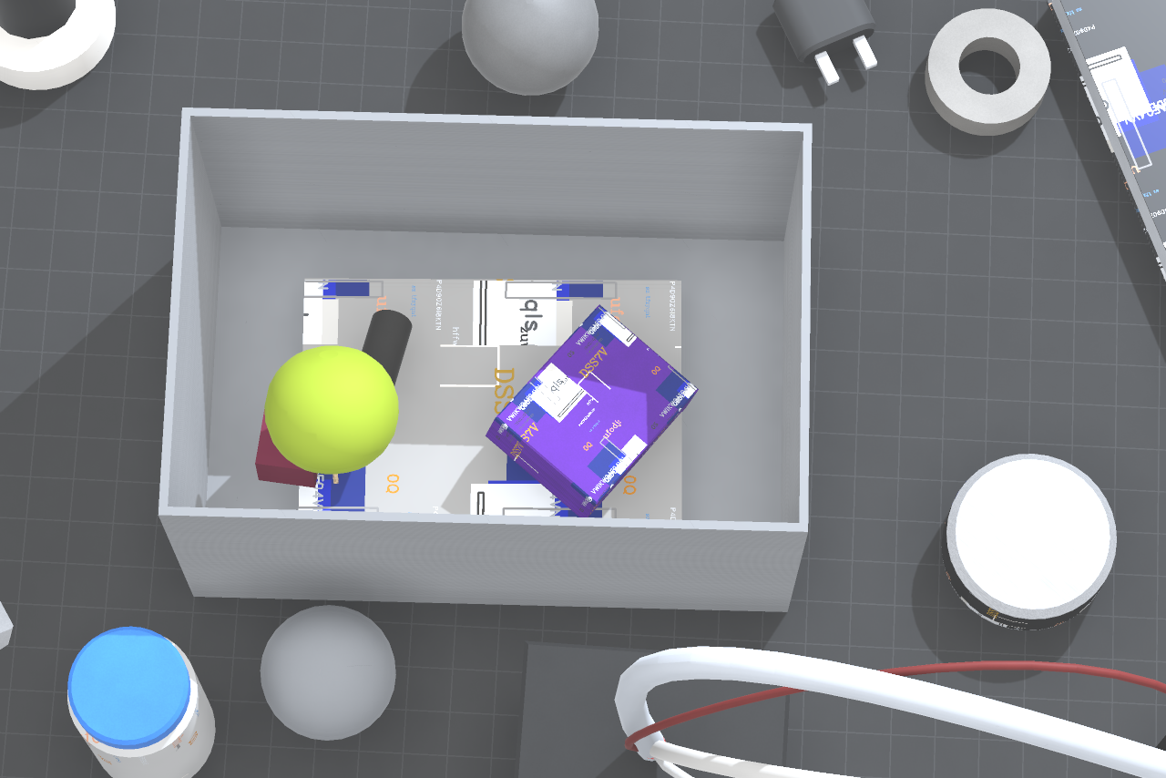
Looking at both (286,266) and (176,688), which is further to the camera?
(286,266)

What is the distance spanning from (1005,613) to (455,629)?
0.903 feet

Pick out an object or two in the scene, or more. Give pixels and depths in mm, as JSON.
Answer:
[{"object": "box", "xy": [591, 412], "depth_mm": 1865}, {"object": "jar", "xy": [140, 705], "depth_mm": 1758}]

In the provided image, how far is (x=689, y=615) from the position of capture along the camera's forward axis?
1893mm

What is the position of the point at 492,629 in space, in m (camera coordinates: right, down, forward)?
(-0.046, 0.121, 1.891)

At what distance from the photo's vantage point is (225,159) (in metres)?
1.845

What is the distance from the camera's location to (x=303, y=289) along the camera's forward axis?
1.937 metres

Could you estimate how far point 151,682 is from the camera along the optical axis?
69.31 inches

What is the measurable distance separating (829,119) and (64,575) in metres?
0.462

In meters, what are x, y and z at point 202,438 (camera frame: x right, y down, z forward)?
(-0.191, 0.025, 1.879)

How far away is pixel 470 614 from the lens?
189.3 centimetres

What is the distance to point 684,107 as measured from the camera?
77.49 inches

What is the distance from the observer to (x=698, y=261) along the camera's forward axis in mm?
1942

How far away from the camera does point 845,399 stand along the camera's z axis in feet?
6.314

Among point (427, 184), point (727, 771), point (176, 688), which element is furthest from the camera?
point (427, 184)

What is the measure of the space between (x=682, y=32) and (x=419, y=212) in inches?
7.07

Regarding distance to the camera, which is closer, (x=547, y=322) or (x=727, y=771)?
(x=727, y=771)

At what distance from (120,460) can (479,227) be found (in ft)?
0.720
